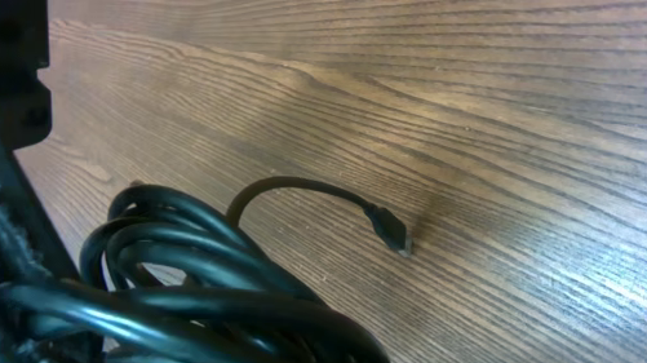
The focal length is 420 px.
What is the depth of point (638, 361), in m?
0.170
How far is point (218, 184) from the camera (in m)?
0.352
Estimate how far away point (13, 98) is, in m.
0.111
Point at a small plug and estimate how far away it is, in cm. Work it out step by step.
Pixel: (390, 228)
Edge pixels: (369, 208), (411, 250)
Size in the image = sqrt((411 - 369)**2 + (250 - 208)**2) = 59 px
True size ~ 3.5 cm
Depth = focal length * true size / size in the image = 420 * 3.5 / 59 = 24.9 cm
